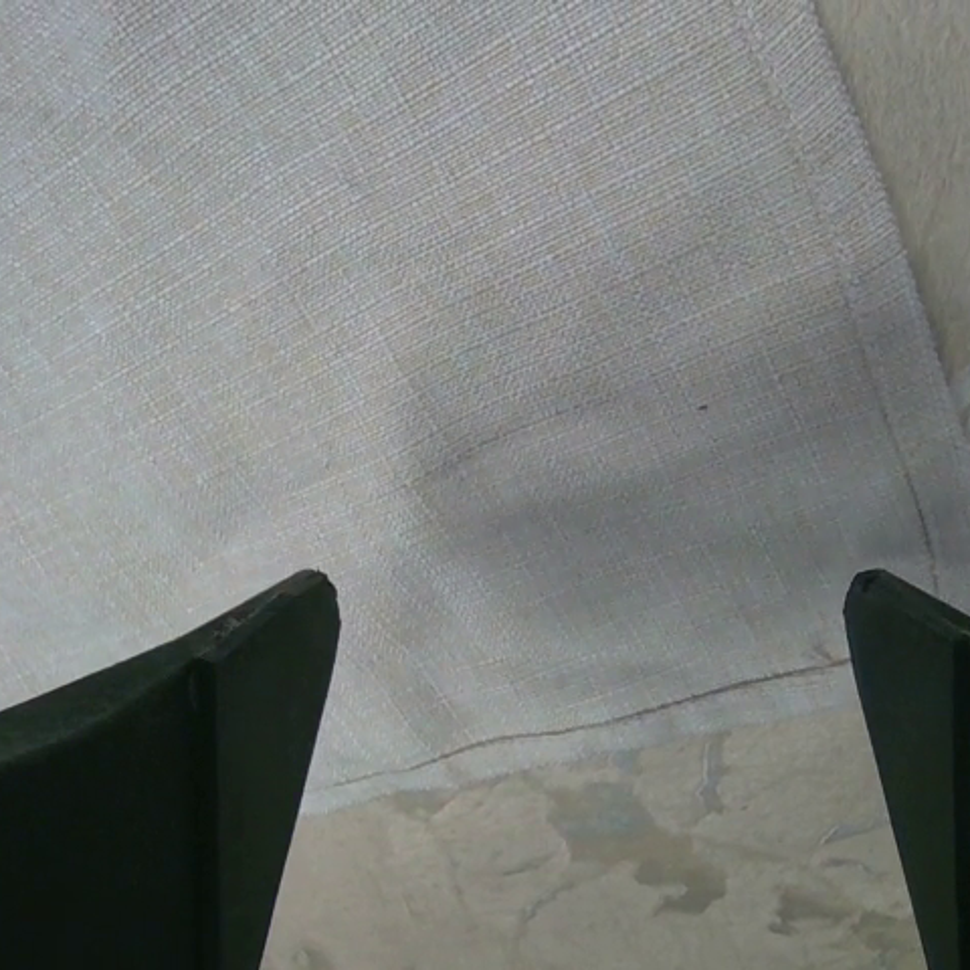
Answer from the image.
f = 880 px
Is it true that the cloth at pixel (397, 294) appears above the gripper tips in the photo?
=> Yes.
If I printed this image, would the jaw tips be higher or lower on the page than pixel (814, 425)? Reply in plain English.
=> The jaw tips are lower in the image.
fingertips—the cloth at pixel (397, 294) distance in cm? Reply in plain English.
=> The gap is 6.1cm.
